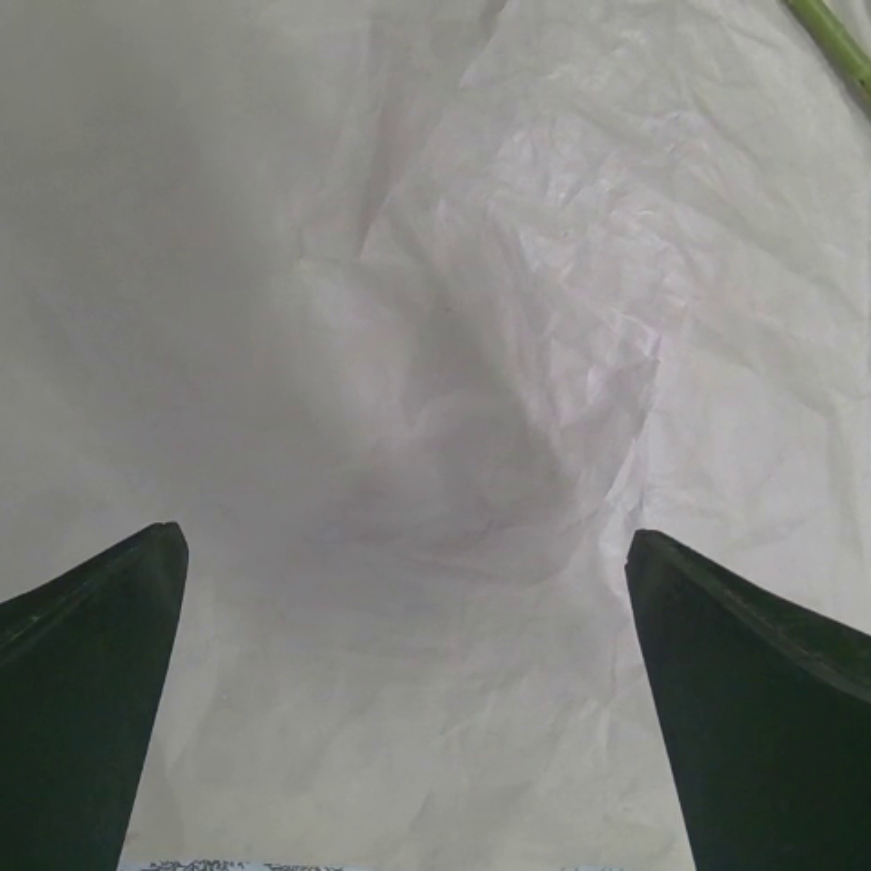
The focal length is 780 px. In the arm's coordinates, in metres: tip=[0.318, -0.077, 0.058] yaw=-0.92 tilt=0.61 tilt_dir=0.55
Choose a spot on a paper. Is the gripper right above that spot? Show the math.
Paper: at (430, 289)
Where the gripper would land: (399, 474)
Gap right in the image ~ 0.007 m
Gap up in the image ~ 0.045 m
Image right, in the arm's axes = (cos(yaw), sin(yaw)) = (cos(-0.92), sin(-0.92)) = (0.606, -0.796)
Image up, in the arm's axes = (-sin(yaw), cos(yaw)) = (0.796, 0.606)
Move = gap right * image right + gap up * image up = 0.007 * (0.606, -0.796) + 0.045 * (0.796, 0.606) = (0.040, 0.022) m
Goal = tip + move = (0.318, -0.077) + (0.040, 0.022) = (0.358, -0.055) m
Distance to move = sqrt(0.040**2 + 0.022**2) = 0.046 m
Lined up (within 0.02 m)? 0.046 >= 0.02, so no
